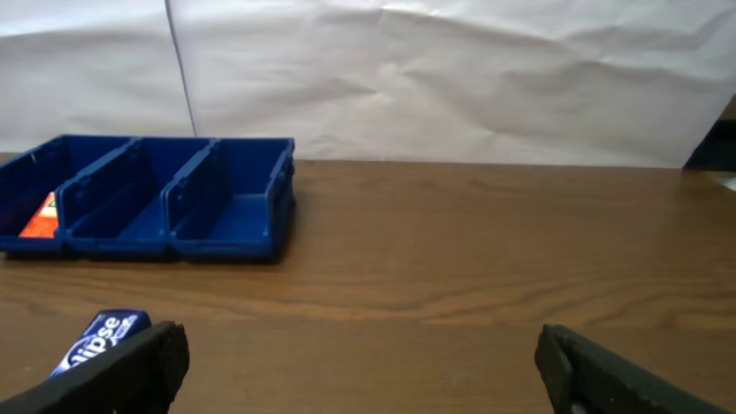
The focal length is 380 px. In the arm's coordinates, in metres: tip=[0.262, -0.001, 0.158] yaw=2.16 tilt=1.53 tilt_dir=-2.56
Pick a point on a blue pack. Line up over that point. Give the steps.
Blue pack: at (116, 323)
Where the gripper would land: below the picture
Error right in the picture ~ -0.192 m
Error up in the picture ~ 0.128 m
Picture right, in the arm's axes = (cos(yaw), sin(yaw)) = (cos(2.16), sin(2.16)) = (-0.556, 0.831)
Picture up, in the arm's axes = (-sin(yaw), cos(yaw)) = (-0.831, -0.556)
Move = error right * picture right + error up * picture up = -0.192 * (-0.556, 0.831) + 0.128 * (-0.831, -0.556) = (0.000, -0.231) m
Goal = tip + move = (0.262, -0.001) + (0.000, -0.231) = (0.262, -0.232) m
Length of the move = sqrt(0.000**2 + (-0.231)**2) = 0.231 m
Lined up to begin with (within 0.02 m)? 0.231 >= 0.02, so no
